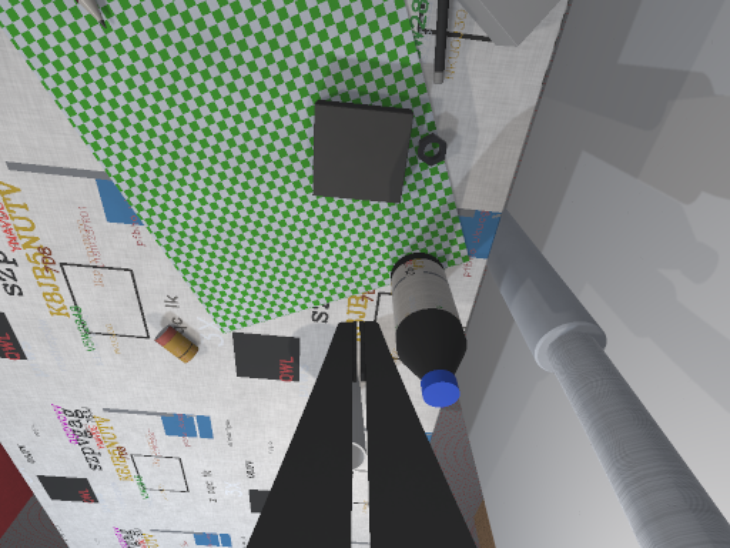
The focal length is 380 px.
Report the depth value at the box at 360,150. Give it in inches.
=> 13.9 inches
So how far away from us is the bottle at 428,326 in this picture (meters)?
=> 0.333 meters
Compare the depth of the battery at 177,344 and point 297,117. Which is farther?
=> The battery at 177,344
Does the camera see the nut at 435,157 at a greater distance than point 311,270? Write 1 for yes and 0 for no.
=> 0
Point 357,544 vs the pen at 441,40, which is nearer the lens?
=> The pen at 441,40
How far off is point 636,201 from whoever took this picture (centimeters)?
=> 69.4 centimeters
